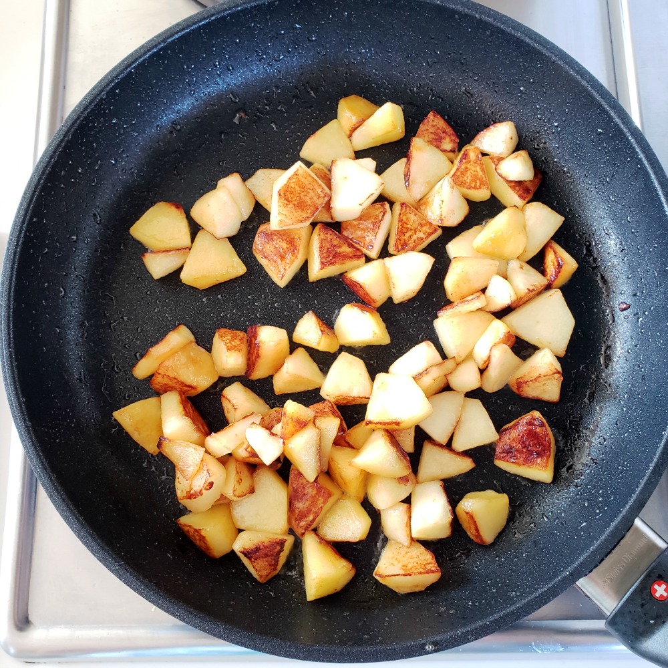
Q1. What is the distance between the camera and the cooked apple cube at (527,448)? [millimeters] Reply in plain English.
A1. The estimated depth of the cooked apple cube at (527,448) from the camera is 406 mm.

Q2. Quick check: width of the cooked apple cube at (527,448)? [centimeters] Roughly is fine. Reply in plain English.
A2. The estimated width of the cooked apple cube at (527,448) is 3 cm.

